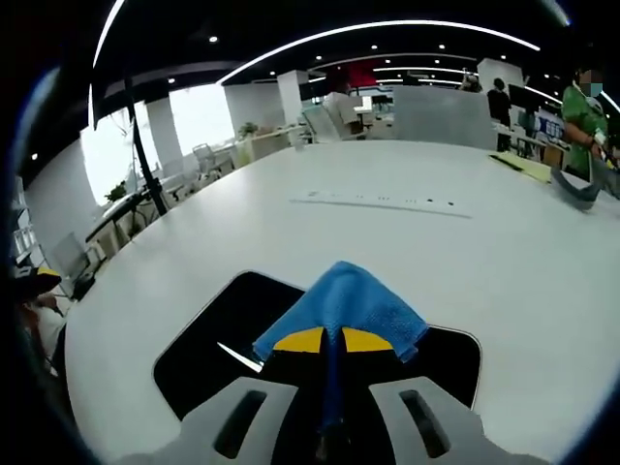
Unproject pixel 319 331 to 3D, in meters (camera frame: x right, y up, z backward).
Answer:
(-0.001, -0.053, -0.105)

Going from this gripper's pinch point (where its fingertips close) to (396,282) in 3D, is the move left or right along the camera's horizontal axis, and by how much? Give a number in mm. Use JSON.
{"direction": "right", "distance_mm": 55}

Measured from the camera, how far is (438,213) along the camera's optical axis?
0.246 m

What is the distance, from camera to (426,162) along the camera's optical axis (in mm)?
447

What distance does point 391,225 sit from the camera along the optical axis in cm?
24.3

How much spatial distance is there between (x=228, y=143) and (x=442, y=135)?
4759mm

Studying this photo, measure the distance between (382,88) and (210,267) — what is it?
6.575m

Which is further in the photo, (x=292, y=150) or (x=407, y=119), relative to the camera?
(x=292, y=150)

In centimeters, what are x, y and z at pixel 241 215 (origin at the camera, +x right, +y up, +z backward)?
(-14.4, 3.9, -34.9)

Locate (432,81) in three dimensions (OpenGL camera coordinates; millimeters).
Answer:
(3315, 4647, -4097)

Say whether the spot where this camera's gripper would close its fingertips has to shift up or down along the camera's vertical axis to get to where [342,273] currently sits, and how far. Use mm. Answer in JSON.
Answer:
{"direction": "up", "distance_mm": 29}

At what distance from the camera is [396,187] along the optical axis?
0.335 m

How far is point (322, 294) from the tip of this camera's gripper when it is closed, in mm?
21

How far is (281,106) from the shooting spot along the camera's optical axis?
5350 millimetres

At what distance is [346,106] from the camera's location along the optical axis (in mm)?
1507

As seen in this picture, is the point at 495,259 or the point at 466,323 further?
the point at 495,259

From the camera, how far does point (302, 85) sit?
3.019m

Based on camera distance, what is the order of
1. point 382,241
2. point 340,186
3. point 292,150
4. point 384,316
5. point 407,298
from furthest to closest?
point 292,150, point 340,186, point 382,241, point 407,298, point 384,316

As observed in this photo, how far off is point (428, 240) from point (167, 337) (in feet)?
0.983

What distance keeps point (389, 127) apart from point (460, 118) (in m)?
1.645

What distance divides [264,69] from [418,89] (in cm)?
537.4

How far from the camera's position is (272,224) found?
298 mm

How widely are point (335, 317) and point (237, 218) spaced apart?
0.933 feet

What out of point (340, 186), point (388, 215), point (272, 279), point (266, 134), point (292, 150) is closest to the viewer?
point (272, 279)

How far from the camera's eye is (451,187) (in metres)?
0.307

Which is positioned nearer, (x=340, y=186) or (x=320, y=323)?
(x=320, y=323)

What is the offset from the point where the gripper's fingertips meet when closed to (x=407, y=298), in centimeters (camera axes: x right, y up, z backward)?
(5.9, 0.5, -2.4)
